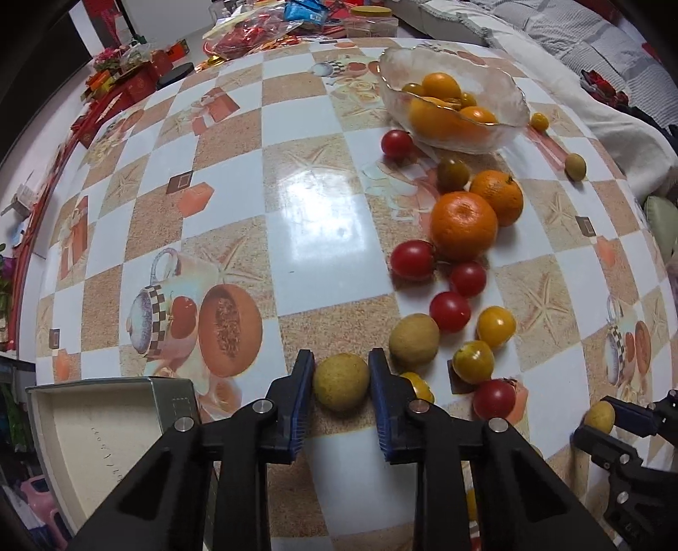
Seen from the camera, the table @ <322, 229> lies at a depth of 15 centimeters.
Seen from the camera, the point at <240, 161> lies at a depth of 17 centimeters.
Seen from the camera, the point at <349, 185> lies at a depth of 16 centimeters.
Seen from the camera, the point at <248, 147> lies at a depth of 18 centimeters.
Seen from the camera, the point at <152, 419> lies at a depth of 11 centimeters.
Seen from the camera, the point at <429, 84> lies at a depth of 16 centimeters.
